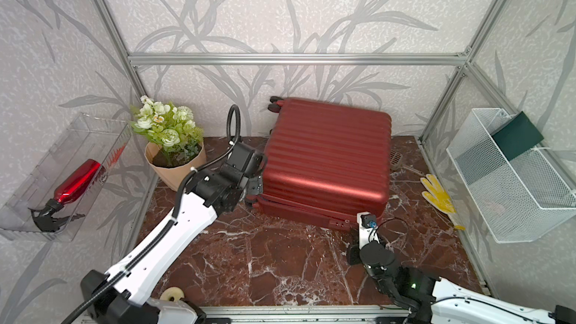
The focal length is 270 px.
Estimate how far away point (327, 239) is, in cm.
92.8
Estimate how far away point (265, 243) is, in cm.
92.5
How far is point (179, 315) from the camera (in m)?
0.582
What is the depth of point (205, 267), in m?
0.871
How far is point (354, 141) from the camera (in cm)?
89.8
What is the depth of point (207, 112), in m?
1.171
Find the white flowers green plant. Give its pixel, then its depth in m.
(179, 137), 0.869 m
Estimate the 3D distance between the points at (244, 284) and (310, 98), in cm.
73.4
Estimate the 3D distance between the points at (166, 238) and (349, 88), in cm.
89.2
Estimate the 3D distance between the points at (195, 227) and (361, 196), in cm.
46.6
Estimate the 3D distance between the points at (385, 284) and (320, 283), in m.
0.272
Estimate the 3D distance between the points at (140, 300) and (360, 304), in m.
0.627
